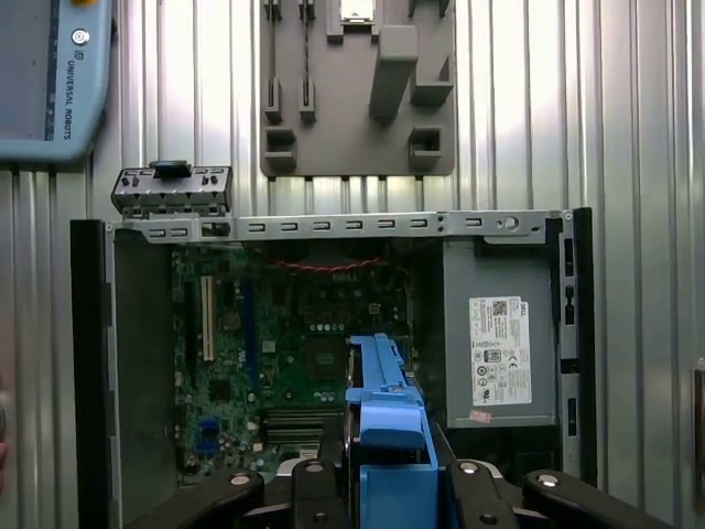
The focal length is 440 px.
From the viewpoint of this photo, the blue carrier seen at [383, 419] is 12.3cm away.
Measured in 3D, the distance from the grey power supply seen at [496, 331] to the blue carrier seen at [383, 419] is 21.1cm.
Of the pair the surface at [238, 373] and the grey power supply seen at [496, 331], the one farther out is the surface at [238, 373].
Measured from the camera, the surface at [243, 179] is 46.6cm away.
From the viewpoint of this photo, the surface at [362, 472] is 11.7cm away.
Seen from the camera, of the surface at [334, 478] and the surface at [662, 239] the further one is the surface at [662, 239].
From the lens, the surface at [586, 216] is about 29.8cm away.
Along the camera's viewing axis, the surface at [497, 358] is 31.2cm out.
